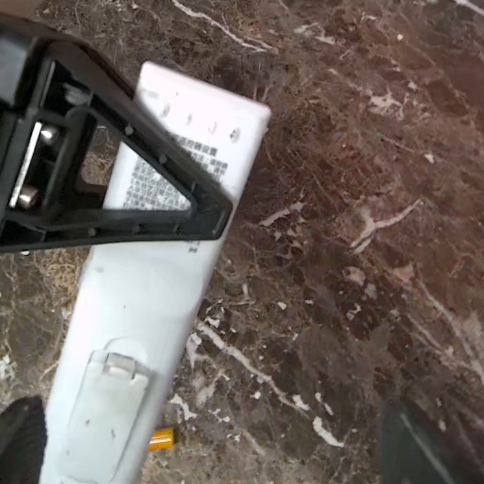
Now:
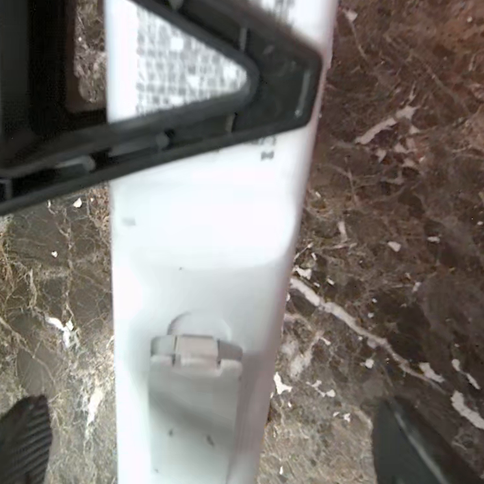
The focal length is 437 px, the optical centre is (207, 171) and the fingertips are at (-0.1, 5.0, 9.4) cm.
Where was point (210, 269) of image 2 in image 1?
[143, 310]
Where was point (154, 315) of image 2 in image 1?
[98, 334]
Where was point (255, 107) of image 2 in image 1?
[191, 223]
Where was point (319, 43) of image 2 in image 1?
[233, 197]
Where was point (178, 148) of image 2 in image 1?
[143, 235]
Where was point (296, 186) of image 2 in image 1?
[207, 270]
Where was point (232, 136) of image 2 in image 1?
[175, 235]
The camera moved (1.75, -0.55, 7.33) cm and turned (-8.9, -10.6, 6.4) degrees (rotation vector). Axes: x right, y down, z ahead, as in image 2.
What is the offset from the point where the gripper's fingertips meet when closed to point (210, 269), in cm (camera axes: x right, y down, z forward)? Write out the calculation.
In image 1: (143, 310)
Lens distortion: small, but non-square pixels can throw off triangulation
Depth: about 11.0 cm
Right of the camera: about 0.1 cm
Down from the camera: about 2.3 cm
From the fingertips = (right, down, depth) - fingertips = (0.1, 2.3, 11.0) - (-0.1, 5.0, 9.4) = (0.2, -2.7, 1.6) cm
Is that point where the fingertips would close? no
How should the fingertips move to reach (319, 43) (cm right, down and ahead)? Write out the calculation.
In image 1: (233, 197)
Lens distortion: small, but non-square pixels can throw off triangulation
Depth: about 8.9 cm
Right of the camera: about 2.3 cm
Down from the camera: about -2.4 cm
From the fingertips = (right, down, depth) - fingertips = (2.3, -2.4, 8.9) - (-0.1, 5.0, 9.4) = (2.4, -7.4, -0.5) cm
Is that point where the fingertips would close? no
